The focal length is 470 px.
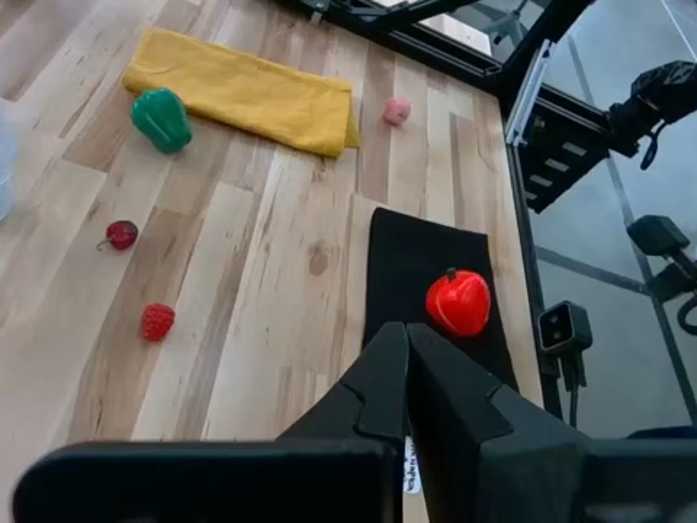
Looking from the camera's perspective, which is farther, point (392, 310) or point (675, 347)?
point (675, 347)

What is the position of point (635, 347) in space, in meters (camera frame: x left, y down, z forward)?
(-1.195, 0.360, 1.890)

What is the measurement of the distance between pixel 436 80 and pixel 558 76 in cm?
242.4

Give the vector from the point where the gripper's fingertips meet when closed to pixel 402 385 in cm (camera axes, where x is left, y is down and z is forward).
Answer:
(0.7, -0.1, -3.5)

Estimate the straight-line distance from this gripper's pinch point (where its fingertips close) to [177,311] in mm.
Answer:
308

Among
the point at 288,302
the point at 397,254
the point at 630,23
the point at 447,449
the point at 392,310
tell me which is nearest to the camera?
the point at 447,449

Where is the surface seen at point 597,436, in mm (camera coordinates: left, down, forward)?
(-865, 608, 1578)

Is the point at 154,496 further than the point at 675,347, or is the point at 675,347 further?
the point at 675,347

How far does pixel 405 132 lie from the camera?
606mm

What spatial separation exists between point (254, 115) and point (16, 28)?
231mm

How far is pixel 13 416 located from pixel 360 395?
328 mm

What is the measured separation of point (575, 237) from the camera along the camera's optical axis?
2.12m

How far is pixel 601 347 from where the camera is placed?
1809mm

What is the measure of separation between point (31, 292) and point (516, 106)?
2.098 ft

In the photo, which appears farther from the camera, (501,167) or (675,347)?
(675,347)

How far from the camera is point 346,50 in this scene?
25.72 inches

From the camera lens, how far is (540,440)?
0.183 feet

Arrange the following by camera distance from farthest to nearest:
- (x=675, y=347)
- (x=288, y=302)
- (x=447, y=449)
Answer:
(x=675, y=347) > (x=288, y=302) > (x=447, y=449)

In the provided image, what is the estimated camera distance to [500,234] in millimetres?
571

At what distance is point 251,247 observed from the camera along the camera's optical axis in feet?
1.42

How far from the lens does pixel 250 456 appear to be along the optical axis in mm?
34

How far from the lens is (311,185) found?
0.50 m

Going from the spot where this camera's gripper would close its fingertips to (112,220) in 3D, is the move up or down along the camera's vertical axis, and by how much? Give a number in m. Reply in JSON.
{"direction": "up", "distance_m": 0.054}

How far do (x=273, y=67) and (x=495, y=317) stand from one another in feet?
1.25

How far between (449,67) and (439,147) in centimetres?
18.1

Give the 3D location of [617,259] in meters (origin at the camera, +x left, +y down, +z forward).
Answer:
(-1.272, -0.010, 2.153)

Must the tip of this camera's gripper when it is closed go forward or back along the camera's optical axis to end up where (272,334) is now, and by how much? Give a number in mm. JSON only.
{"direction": "forward", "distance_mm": 289}
